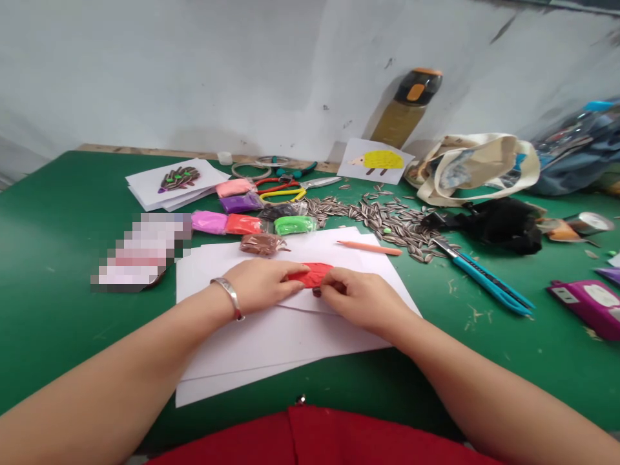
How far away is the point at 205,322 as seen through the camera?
0.170m

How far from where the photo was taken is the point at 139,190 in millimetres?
335

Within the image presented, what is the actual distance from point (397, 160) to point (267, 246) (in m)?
0.393

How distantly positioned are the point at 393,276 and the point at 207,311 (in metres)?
0.265

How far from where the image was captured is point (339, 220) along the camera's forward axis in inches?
15.31

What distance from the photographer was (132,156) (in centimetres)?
44.9

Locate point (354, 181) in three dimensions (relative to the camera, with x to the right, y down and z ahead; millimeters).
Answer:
(102, -156, 476)

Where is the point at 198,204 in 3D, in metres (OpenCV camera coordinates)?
(-0.212, -0.071, 0.367)

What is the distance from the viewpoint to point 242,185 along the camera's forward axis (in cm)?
39.5

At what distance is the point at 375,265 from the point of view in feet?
1.075

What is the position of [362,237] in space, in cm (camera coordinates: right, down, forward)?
(9.4, 1.1, 36.4)

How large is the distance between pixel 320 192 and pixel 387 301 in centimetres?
31.3

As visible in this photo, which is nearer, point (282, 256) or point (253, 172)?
point (282, 256)

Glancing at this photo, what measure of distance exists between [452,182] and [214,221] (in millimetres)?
485

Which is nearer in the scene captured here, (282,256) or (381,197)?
(282,256)

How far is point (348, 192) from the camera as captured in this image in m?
0.450

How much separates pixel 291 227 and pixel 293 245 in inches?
1.50

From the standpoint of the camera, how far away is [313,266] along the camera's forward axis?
0.309 m

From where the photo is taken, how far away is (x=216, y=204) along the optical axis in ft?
1.204

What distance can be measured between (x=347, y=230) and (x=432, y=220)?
0.509 feet
